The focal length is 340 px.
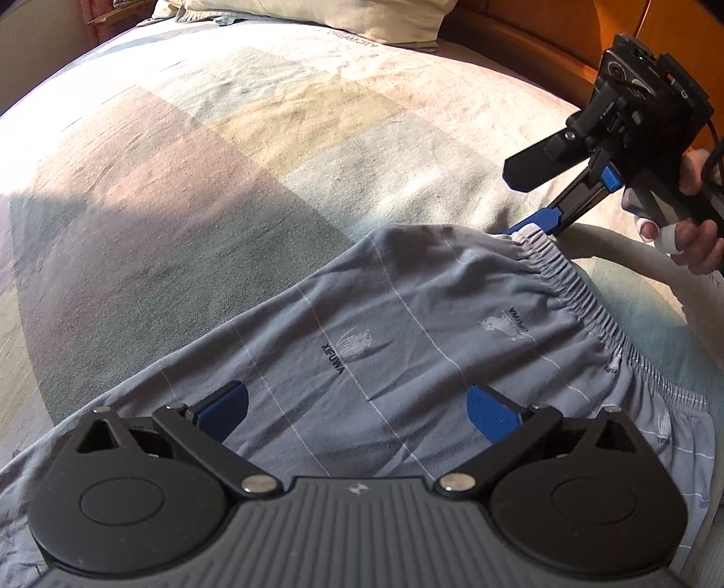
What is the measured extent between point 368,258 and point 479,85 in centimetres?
35.0

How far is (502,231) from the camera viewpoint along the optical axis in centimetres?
24.1

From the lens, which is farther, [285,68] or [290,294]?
[285,68]

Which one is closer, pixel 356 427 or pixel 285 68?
pixel 356 427

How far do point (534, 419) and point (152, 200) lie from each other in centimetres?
28.8

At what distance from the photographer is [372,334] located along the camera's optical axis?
19.0cm

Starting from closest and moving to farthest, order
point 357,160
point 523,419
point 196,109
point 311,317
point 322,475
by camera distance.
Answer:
1. point 523,419
2. point 322,475
3. point 311,317
4. point 357,160
5. point 196,109

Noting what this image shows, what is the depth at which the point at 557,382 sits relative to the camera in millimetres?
177

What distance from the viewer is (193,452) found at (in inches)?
2.77

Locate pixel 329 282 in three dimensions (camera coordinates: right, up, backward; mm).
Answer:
(-17, 13, -200)

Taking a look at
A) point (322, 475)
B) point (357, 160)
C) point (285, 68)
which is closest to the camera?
point (322, 475)

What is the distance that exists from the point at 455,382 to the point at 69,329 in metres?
0.26

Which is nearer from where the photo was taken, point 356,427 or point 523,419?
point 523,419

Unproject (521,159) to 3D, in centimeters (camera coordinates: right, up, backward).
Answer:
(7.6, 6.7, -13.2)

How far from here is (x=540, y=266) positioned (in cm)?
20.5

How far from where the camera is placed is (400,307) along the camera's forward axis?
0.654ft

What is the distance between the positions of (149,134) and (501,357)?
0.38 m

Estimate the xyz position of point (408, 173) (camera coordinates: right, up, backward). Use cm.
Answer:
(4.1, 10.9, -26.3)

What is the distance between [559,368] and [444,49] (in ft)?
1.72

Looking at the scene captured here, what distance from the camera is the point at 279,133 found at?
0.28m

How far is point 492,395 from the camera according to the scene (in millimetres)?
122

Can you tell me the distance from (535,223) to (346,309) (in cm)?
15.7

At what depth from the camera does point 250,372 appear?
0.571 feet
